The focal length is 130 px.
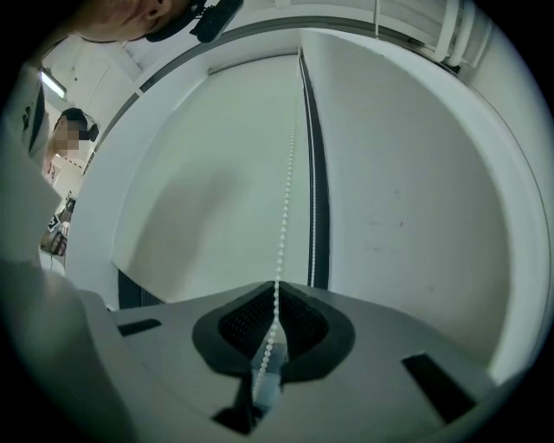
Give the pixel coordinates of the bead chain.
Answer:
(288, 174)

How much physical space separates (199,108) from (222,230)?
0.604m

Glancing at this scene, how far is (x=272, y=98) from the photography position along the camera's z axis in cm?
35.3

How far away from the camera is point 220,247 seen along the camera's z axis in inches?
8.92

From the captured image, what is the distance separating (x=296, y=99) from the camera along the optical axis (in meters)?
0.330

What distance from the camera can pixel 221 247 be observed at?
8.90 inches

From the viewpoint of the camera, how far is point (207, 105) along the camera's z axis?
41.9 cm

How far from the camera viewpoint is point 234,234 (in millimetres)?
230

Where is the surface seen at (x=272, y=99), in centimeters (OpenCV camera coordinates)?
(-1.7, -41.1, 35.1)

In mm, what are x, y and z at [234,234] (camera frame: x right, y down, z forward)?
(-78, 27, 230)

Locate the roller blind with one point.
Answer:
[209,174]

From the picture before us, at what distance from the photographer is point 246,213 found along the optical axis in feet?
0.778

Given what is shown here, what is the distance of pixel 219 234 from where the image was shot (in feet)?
0.765
